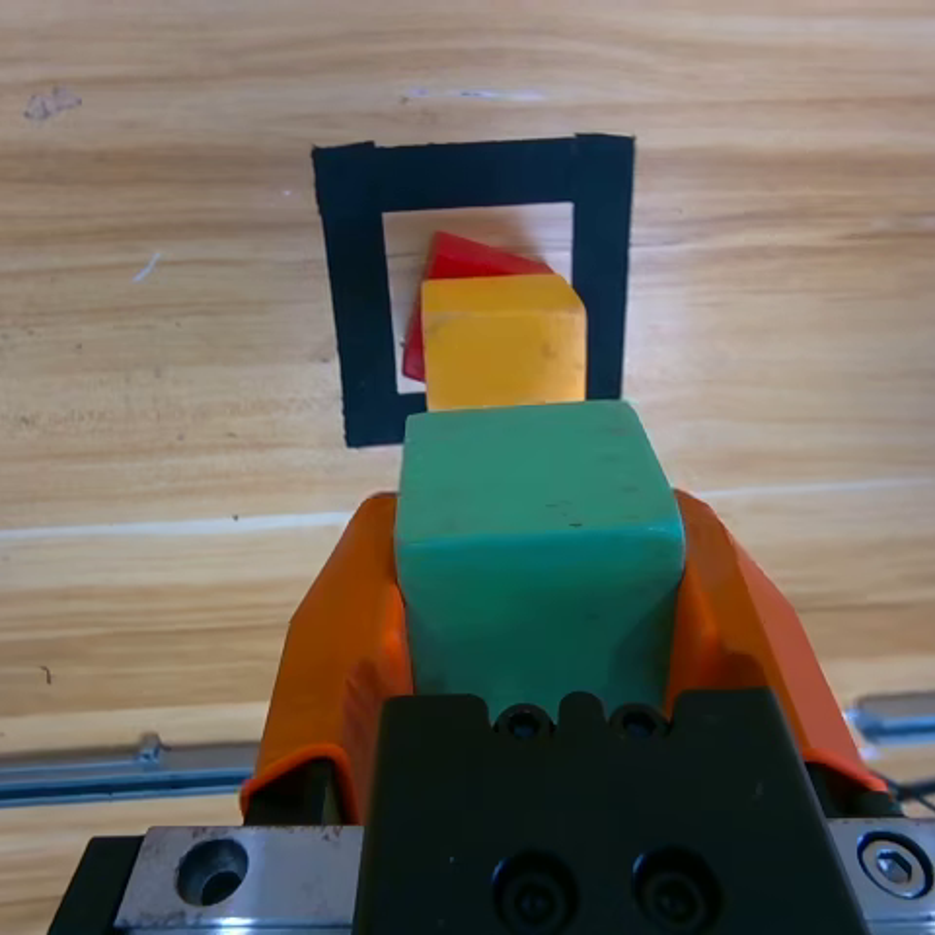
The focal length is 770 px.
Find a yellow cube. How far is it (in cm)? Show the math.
Location: (503, 336)
Endpoints: (425, 345), (585, 336)
Apparent size = √((585 - 425)² + (345 - 336)²) = 160 px
Physical size ≈ 4.0 cm
Depth = focal length · physical size / apparent size = 770 · 4.0 / 160 = 19.2 cm
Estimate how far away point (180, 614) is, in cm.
31.2
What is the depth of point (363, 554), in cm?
11.6
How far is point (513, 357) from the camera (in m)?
0.191
